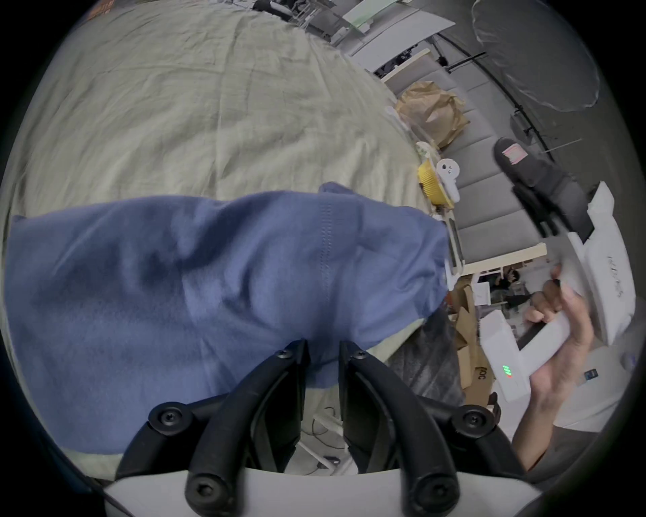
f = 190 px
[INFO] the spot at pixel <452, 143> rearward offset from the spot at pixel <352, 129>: 32.9cm
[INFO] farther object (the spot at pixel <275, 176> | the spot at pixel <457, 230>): the spot at pixel <457, 230>
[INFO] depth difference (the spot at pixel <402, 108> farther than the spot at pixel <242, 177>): 42.0cm
